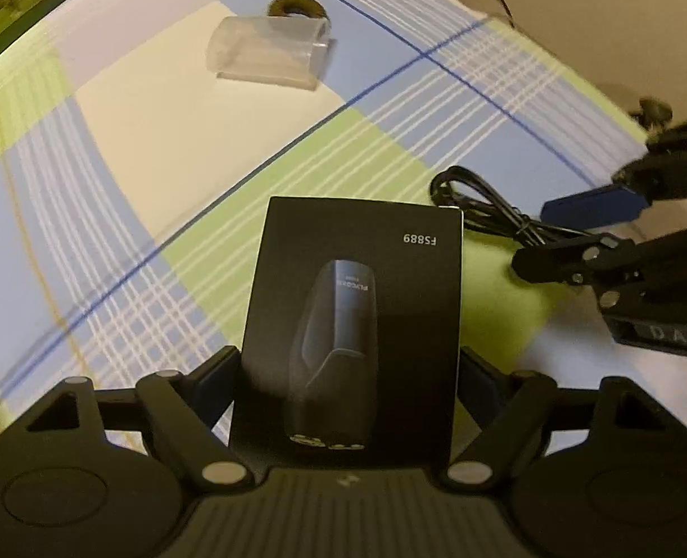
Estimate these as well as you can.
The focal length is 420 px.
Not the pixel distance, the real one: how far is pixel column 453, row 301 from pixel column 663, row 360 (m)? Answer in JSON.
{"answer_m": 0.163}
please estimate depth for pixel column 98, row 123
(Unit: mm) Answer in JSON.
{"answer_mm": 246}
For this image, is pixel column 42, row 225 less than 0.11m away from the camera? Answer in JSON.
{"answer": false}
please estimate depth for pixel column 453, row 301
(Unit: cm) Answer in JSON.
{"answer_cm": 14.6}
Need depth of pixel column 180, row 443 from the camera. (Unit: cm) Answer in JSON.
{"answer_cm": 6.9}
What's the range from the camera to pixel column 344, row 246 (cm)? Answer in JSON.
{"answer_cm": 15.5}
